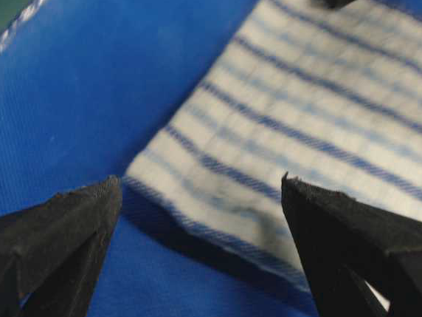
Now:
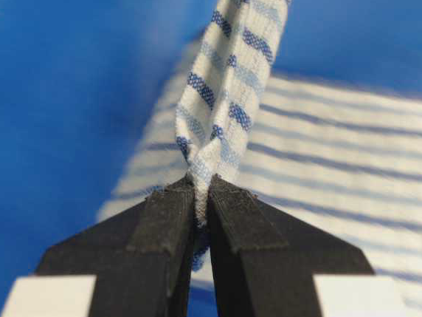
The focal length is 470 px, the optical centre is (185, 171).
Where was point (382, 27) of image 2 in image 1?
out of view
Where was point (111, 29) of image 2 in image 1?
out of view
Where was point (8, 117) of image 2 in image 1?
[190, 63]
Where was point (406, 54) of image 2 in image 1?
out of view
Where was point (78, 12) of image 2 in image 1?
out of view
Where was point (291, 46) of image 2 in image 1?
out of view
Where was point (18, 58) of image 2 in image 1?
out of view
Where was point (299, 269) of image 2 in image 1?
on the gripper
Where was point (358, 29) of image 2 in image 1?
out of view
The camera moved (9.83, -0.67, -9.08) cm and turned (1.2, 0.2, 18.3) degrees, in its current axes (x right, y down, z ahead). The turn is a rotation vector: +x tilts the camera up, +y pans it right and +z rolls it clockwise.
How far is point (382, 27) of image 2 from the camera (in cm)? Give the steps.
In image 1: out of view, so can't triangulate
Estimated depth ≈ 29.1 cm
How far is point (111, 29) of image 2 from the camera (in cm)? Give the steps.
In image 1: out of view, so can't triangulate
Estimated depth ≈ 31.4 cm
